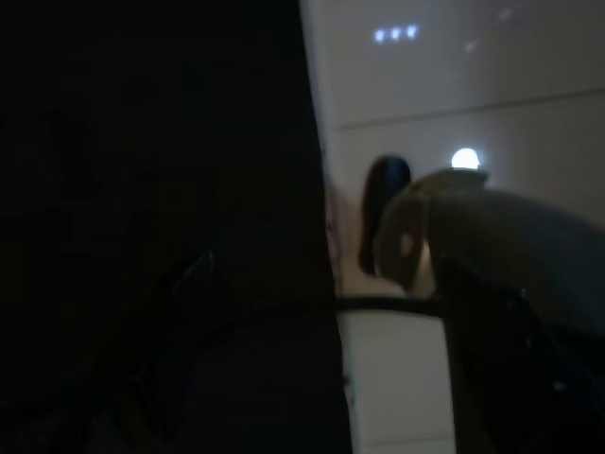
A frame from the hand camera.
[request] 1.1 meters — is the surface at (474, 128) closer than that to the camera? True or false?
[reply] true
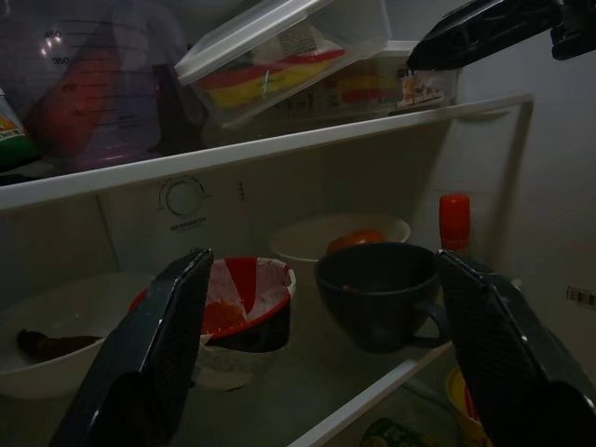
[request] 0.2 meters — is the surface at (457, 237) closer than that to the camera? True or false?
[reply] false
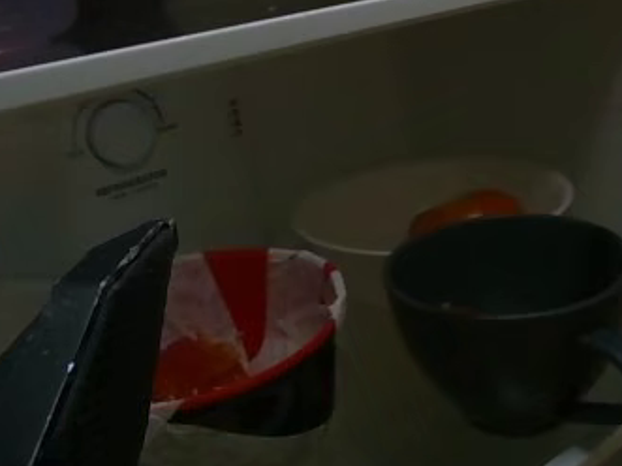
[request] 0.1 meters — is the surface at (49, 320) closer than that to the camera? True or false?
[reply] true
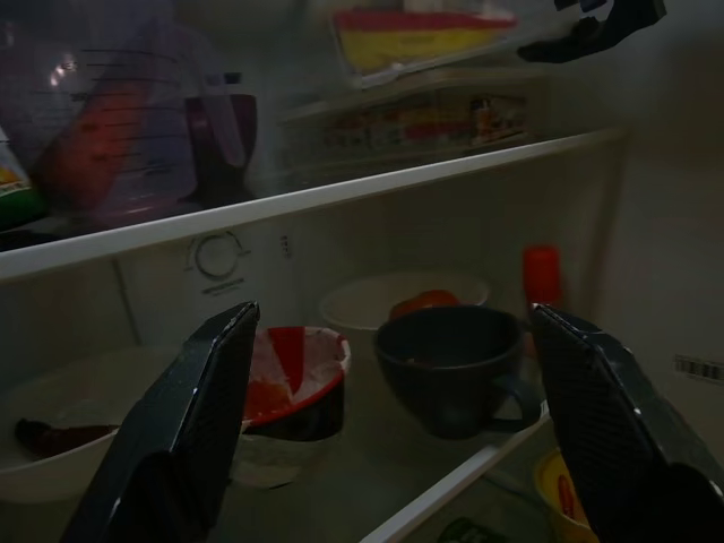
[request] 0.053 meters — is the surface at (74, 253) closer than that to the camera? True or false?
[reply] false
